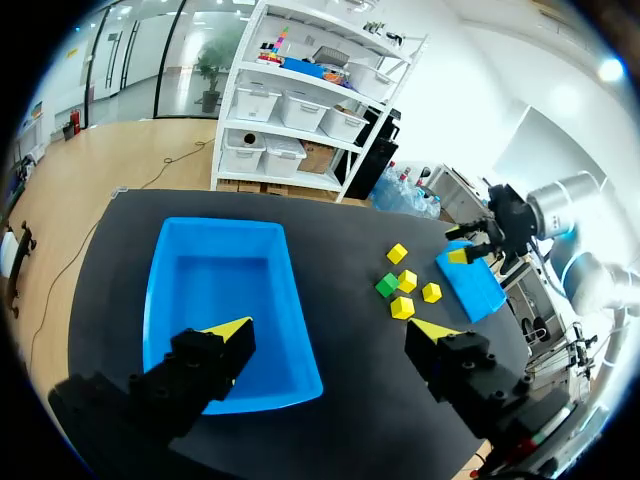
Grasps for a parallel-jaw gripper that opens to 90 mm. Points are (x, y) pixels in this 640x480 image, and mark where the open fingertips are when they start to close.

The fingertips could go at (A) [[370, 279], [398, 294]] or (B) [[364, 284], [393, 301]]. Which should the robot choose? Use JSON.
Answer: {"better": "A", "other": "slips"}

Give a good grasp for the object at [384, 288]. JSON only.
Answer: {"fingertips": [[375, 277], [395, 297]]}

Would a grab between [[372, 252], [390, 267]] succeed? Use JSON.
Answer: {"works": false, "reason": "misses"}

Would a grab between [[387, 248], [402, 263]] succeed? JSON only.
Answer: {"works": true}

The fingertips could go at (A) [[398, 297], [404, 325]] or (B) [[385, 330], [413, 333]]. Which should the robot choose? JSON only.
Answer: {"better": "A", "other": "misses"}

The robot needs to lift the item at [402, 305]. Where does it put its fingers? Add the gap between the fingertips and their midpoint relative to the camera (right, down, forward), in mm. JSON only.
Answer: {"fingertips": [[395, 295], [398, 326]], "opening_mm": 67, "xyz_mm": [123, 120, 358]}

